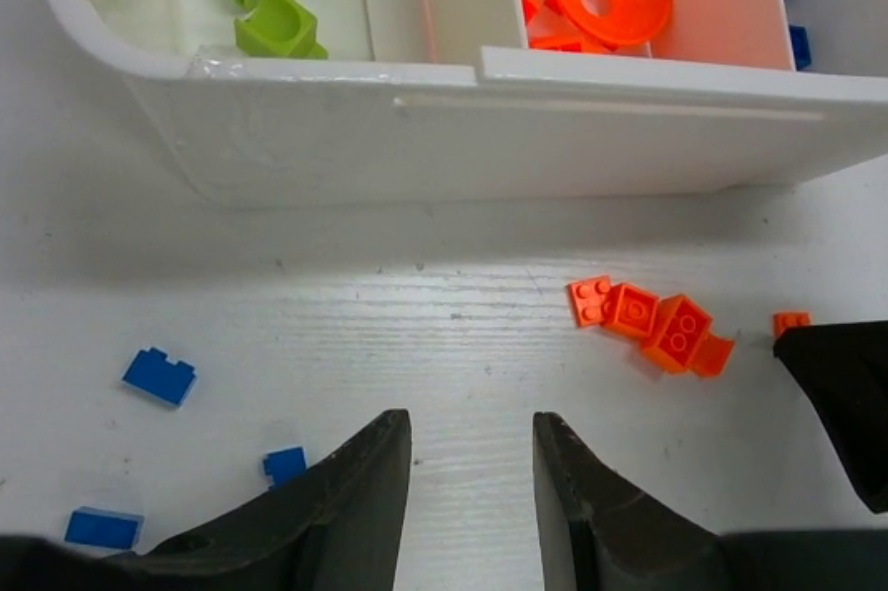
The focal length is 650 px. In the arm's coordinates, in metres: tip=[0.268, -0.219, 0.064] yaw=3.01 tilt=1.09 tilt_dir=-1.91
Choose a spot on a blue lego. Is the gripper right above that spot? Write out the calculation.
Blue lego: pixel (153, 374)
Spot straight below the gripper: (418, 435)
Gap right in the picture ≈ -0.076 m
Gap up in the picture ≈ 0.015 m
Picture right, in the arm's axes = (cos(yaw), sin(yaw)) = (cos(3.01), sin(3.01)) = (-0.991, 0.131)
Picture up, in the arm's axes = (-sin(yaw), cos(yaw)) = (-0.131, -0.991)
Move = gap right * picture right + gap up * picture up = -0.076 * (-0.991, 0.131) + 0.015 * (-0.131, -0.991) = (0.073, -0.025) m
Goal = tip + move = (0.268, -0.219) + (0.073, -0.025) = (0.341, -0.244) m
Length of the move = sqrt(0.073^2 + (-0.025)^2) = 0.077 m
Lined up (within 0.02 m)? 0.077 >= 0.02, so no
